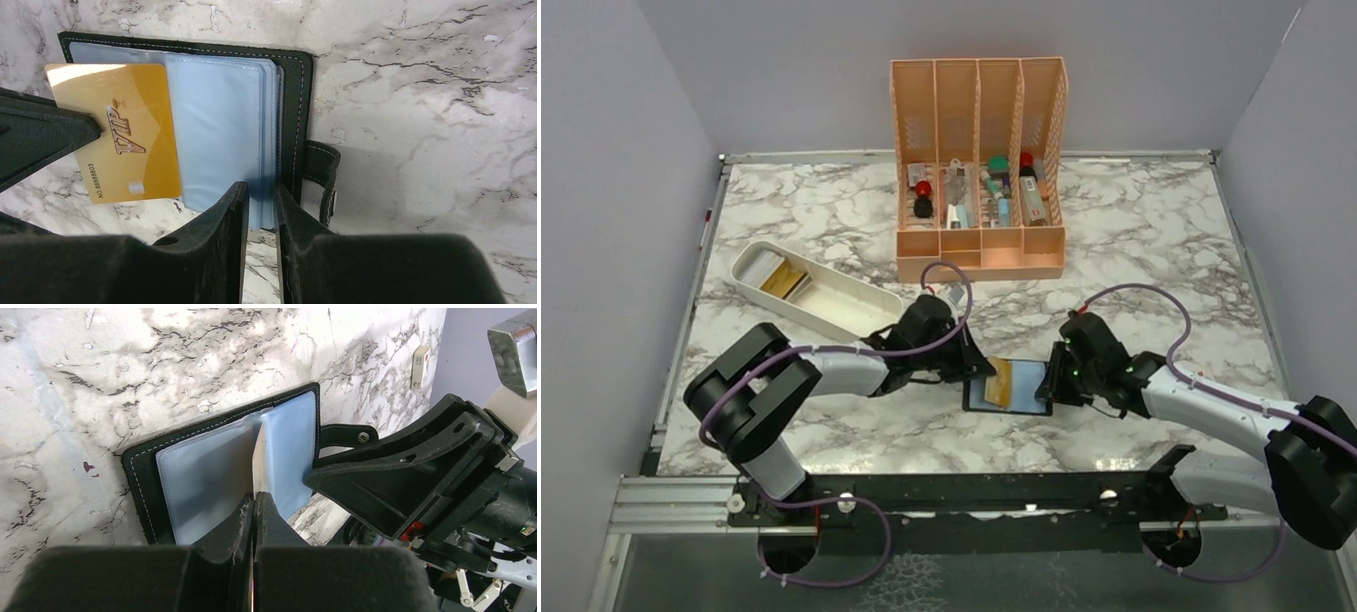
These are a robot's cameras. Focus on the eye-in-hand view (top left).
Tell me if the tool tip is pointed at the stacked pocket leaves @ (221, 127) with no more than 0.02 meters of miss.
nope
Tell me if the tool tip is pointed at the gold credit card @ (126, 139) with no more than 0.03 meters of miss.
nope
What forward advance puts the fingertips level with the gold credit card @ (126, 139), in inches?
0.9 inches
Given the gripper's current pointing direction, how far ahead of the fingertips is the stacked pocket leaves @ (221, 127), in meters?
0.018 meters
